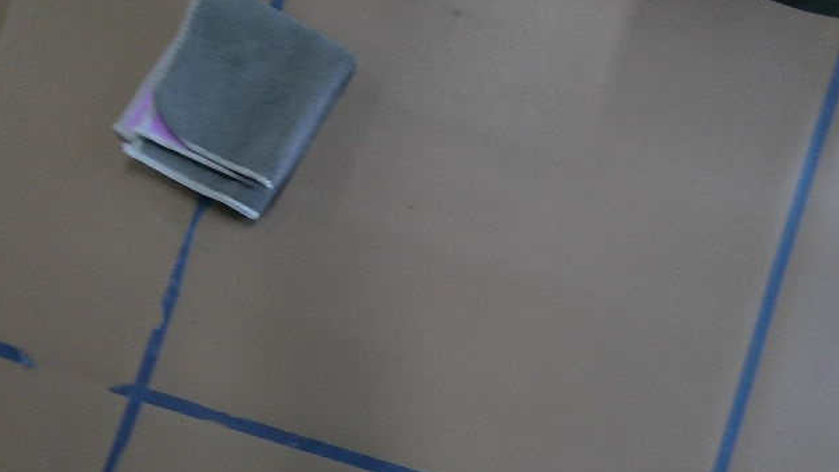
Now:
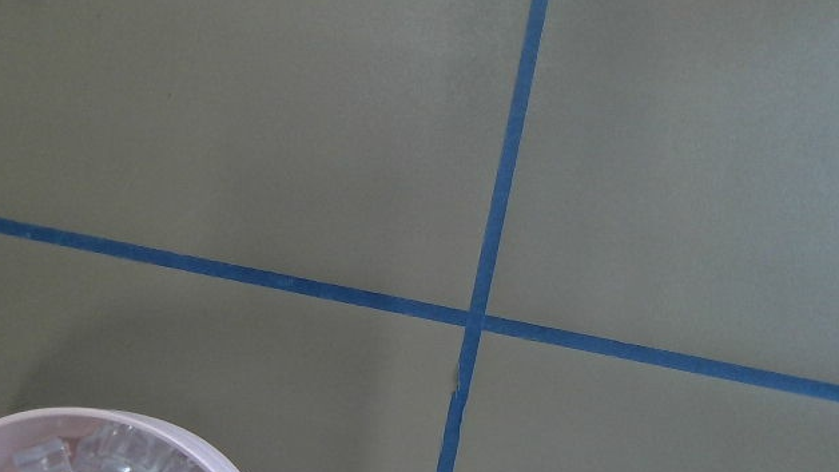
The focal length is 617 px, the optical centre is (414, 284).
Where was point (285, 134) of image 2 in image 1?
[538, 376]
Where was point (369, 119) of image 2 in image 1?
[615, 371]
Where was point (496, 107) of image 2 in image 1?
[727, 372]
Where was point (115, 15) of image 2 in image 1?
[392, 248]
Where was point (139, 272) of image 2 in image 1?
out of view
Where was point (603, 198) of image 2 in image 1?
[811, 463]
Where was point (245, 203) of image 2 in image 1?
[497, 435]
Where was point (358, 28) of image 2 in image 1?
[612, 287]
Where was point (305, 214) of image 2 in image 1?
[550, 451]
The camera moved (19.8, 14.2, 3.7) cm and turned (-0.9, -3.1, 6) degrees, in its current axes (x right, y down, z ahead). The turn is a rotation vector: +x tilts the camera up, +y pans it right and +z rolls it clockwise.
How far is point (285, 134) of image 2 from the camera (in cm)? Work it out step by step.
Same point in image 1: (538, 376)
Lens distortion: small
Without the rotation = (538, 376) rotated by (0.9, 3.1, -6) degrees = (581, 352)
Parallax in x = 581 - 285 = 296 px
Pixels from centre = 581 - 414 = 167 px
Depth = (focal length * move right - pixels from centre * move ahead) / parallax = (617 * 19.8 - 167 * 3.7) / 296 = (12216.6 - 617.9) / 296 = 11598.7 / 296 = 39.2 cm
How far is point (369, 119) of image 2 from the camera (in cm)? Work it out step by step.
Same point in image 1: (615, 371)
Lens distortion: small
Without the rotation = (615, 371) rotated by (0.9, 3.1, -6) degrees = (660, 339)
Parallax in x = 660 - 369 = 291 px
Pixels from centre = 660 - 414 = 246 px
Depth = (focal length * move right - pixels from centre * move ahead) / parallax = (617 * 19.8 - 246 * 3.7) / 291 = (12216.6 - 910.2) / 291 = 11306.4 / 291 = 38.9 cm
